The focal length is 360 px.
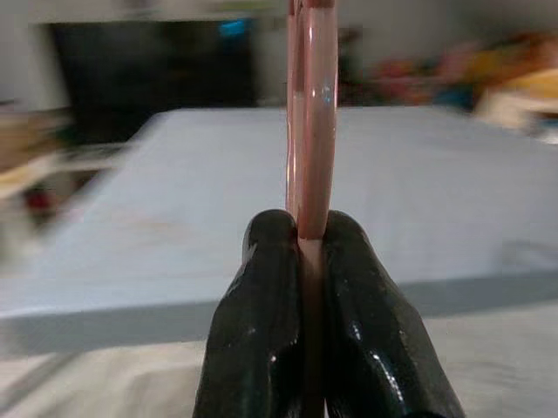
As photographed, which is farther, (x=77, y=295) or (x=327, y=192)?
(x=77, y=295)

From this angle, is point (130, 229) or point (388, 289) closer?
point (388, 289)

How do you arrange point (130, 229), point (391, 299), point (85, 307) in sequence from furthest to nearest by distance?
point (130, 229) > point (85, 307) > point (391, 299)

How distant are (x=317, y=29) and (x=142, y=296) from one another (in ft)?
0.775

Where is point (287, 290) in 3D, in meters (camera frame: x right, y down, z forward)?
(0.001, 0.015, 0.064)

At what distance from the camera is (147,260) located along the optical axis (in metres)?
0.295

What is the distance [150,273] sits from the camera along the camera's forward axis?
27.9 centimetres

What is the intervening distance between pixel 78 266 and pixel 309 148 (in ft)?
0.953

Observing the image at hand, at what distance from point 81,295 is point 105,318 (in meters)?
0.033

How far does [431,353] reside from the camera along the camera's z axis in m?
0.059

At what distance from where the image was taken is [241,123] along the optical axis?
83.4cm

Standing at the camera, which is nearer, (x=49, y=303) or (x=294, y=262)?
(x=294, y=262)

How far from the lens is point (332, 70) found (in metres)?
0.070

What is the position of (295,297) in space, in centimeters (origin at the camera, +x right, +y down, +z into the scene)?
(0.2, 1.6, 6.4)

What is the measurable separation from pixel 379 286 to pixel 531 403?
0.973 m

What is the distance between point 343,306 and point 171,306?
0.209 metres

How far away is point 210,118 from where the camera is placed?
86.6 cm

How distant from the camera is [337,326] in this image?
2.45 inches

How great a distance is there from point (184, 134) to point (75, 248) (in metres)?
0.521

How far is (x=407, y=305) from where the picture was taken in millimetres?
64

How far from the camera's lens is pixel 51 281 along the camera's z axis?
0.280 metres

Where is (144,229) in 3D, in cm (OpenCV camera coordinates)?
(-13.3, 2.0, 34.4)

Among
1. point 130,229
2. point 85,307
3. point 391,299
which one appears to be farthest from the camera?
point 130,229
